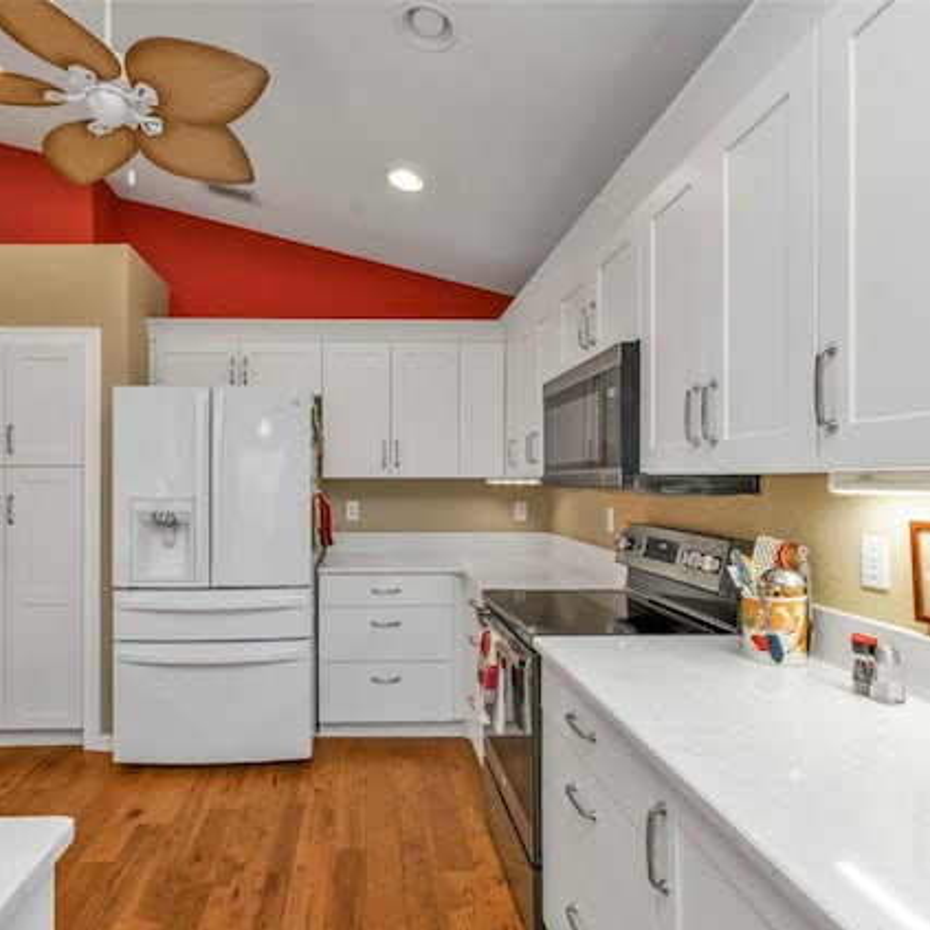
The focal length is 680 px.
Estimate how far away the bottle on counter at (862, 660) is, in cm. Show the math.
Edges: (864, 632), (864, 696)
Actual span ≈ 12.7 cm
Apparent span = 696 - 632 = 64 px
Distance from the camera = focal length * actual span / apparent span = 680 * 12.7 / 64 = 134.9 cm
